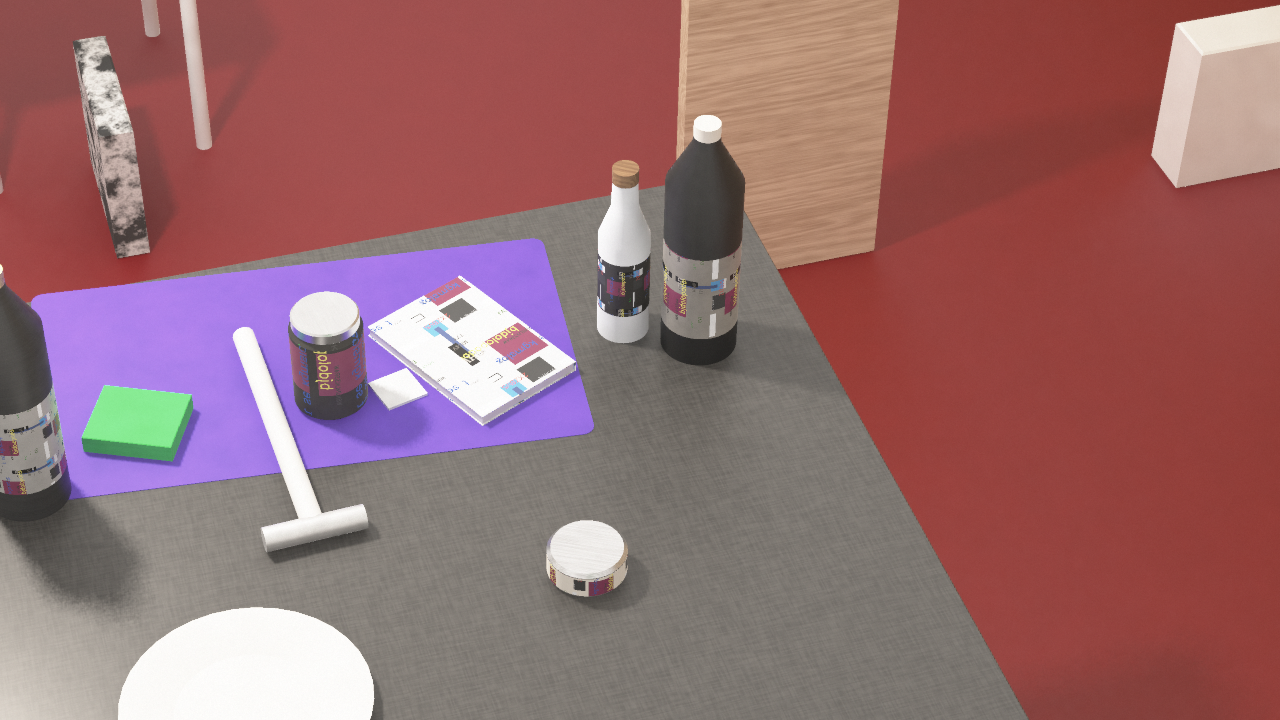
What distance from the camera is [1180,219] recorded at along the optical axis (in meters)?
4.625

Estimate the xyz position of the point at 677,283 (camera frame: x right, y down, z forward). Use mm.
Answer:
(42, -85, 2914)

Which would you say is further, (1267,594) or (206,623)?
(1267,594)

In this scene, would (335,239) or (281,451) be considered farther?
(335,239)

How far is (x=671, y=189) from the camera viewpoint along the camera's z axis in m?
2.843

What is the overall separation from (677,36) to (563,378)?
216.4 cm

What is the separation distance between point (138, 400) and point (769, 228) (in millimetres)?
1745

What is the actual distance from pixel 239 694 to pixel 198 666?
0.057 m

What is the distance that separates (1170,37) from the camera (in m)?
5.048

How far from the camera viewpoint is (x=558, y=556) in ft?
8.873

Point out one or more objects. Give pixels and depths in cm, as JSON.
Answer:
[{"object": "box", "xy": [137, 423], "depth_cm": 286.0}, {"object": "hammer", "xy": [290, 463], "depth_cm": 281.3}]

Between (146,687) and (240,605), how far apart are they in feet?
0.482

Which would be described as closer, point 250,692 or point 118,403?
point 250,692

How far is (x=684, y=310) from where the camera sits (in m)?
2.933

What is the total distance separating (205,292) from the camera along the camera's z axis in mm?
3061

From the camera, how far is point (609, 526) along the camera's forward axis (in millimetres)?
2738

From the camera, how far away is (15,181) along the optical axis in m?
4.646

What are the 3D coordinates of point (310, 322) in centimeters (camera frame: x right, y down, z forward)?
(-35.8, -4.1, 283.1)
